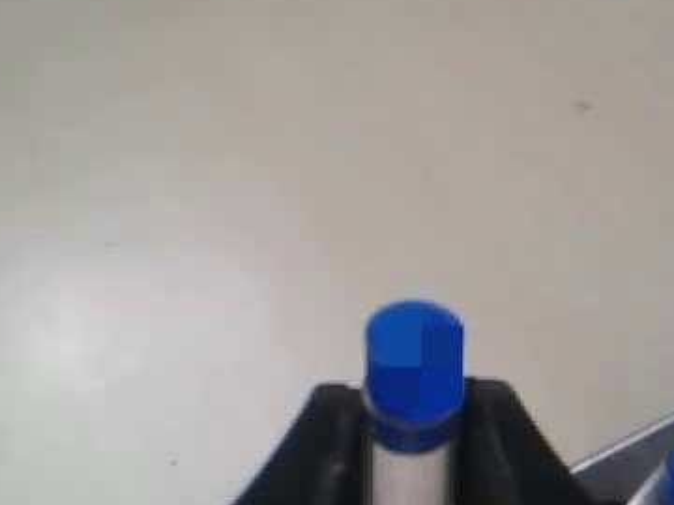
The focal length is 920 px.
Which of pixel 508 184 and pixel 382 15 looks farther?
pixel 382 15

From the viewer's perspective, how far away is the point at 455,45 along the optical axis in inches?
17.14

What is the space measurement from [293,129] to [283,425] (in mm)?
145

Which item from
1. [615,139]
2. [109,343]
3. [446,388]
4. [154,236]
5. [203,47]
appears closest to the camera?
[446,388]

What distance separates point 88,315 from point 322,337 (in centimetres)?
8.2

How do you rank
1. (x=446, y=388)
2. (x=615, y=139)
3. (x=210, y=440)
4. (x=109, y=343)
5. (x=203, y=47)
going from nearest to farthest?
(x=446, y=388)
(x=210, y=440)
(x=109, y=343)
(x=615, y=139)
(x=203, y=47)

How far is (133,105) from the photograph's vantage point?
0.412 m

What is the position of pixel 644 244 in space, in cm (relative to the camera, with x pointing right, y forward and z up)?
(11.8, 34.6, 0.3)

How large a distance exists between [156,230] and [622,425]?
185 millimetres

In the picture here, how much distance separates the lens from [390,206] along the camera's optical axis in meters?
0.364

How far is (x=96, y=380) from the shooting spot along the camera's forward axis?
0.315 meters

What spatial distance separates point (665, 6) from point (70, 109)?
0.292 metres

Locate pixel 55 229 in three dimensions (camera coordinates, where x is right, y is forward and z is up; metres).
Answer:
(-0.106, 0.363, 0.009)

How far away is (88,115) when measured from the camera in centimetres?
40.8

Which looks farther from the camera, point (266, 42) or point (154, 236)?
point (266, 42)

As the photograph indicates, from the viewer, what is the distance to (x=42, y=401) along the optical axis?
310 mm

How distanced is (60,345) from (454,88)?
200 millimetres

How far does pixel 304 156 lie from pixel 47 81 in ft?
0.418

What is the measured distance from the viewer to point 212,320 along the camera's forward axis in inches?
12.95

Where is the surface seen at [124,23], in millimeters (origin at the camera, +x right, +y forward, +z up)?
(-103, 454, 112)

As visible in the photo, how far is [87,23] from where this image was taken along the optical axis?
45.5 cm

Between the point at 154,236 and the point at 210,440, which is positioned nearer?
the point at 210,440

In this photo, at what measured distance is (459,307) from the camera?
1.079 ft
